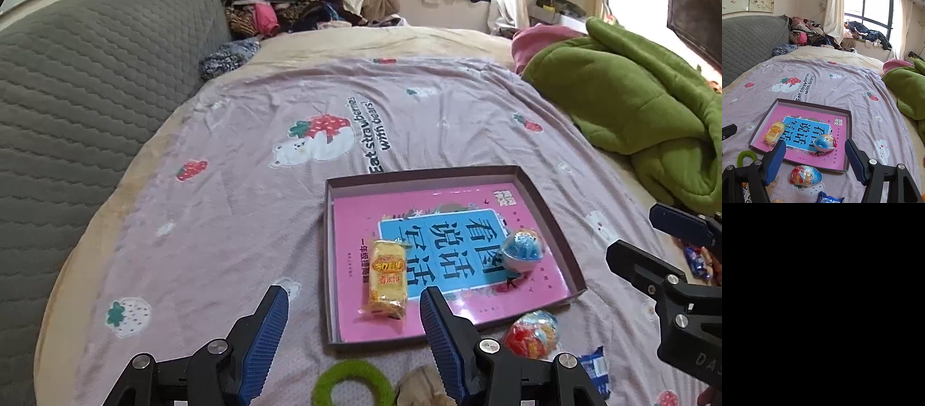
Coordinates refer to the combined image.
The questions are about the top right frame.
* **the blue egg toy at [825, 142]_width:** 6.0 centimeters
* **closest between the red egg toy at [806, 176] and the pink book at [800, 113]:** the red egg toy
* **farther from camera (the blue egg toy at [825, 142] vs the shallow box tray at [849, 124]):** the shallow box tray
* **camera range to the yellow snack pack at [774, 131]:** 30.7 centimeters
